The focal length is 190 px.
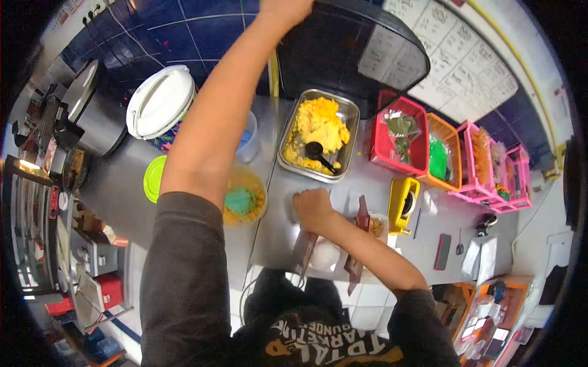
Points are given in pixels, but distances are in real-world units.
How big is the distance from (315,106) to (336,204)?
0.34 m

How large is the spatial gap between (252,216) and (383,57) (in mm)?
663

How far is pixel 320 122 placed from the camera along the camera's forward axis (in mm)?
576

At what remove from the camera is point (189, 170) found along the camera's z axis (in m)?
0.17

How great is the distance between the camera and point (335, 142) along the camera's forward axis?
59.1 cm

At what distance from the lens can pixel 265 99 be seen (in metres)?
0.74

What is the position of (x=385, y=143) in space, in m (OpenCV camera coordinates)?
(0.359, -0.149, 0.630)

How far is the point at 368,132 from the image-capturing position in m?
0.64

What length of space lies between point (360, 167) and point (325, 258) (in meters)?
0.34

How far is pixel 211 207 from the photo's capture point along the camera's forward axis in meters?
0.17

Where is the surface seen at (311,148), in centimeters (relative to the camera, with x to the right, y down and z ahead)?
(6.9, -10.7, 58.1)

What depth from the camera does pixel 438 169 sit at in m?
0.58

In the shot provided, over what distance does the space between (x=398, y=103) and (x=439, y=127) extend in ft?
0.73

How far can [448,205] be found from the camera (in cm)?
58.4

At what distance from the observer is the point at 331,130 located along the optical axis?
58.4cm

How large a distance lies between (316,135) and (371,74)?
0.29 m

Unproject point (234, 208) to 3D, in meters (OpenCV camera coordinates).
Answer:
(-0.156, 0.072, 0.518)
